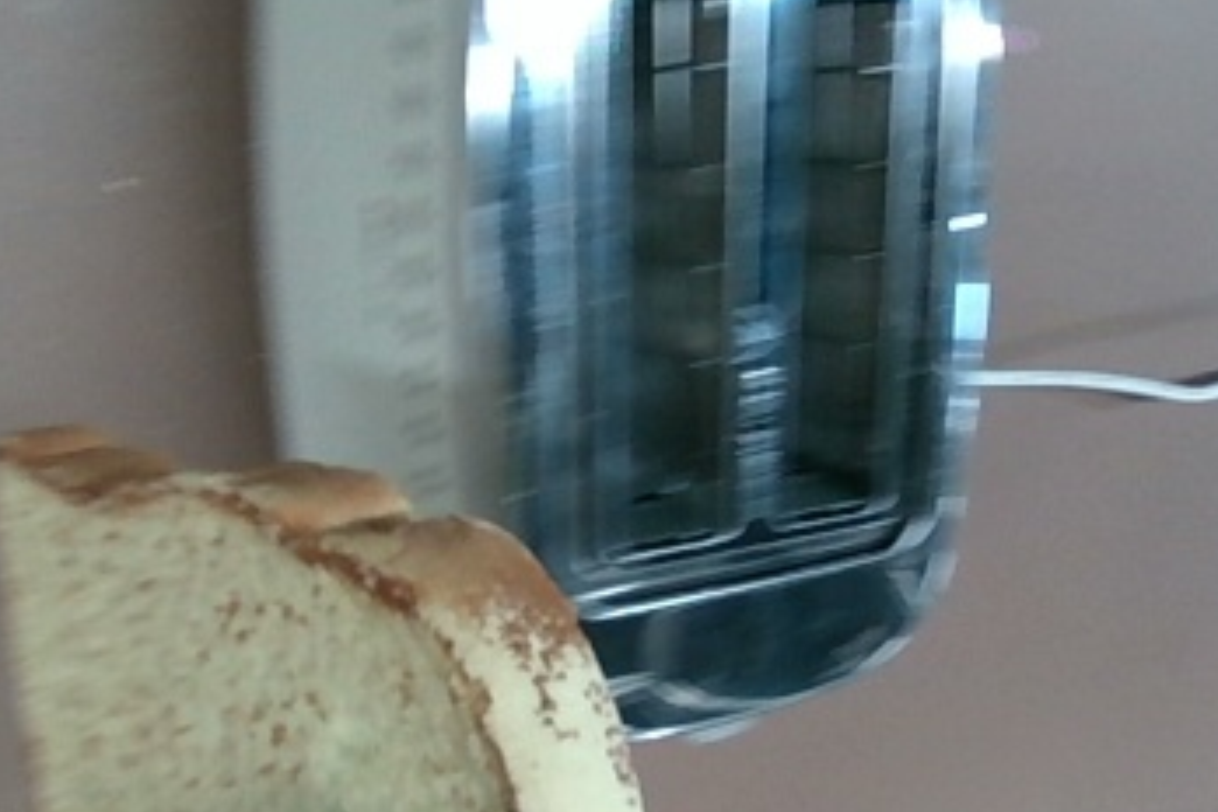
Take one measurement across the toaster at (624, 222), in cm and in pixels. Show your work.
Physical size: about 22.0 cm
Edges: (260, 222), (985, 222)
Size in pixels = 985 - 260 = 725 px
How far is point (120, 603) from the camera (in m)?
0.195
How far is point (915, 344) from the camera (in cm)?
37.7
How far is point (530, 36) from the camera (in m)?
0.287
